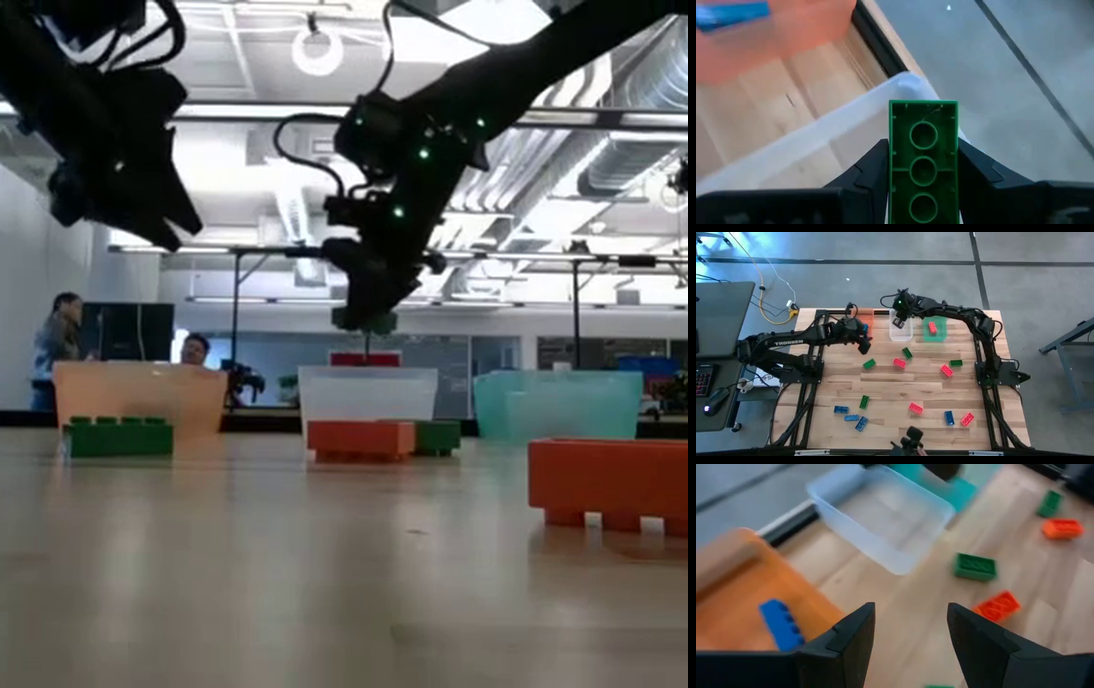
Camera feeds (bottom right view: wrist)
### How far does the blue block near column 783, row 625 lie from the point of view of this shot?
About 0.223 metres

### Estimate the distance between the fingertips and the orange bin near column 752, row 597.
About 0.252 metres

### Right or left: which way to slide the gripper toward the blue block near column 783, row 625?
Left

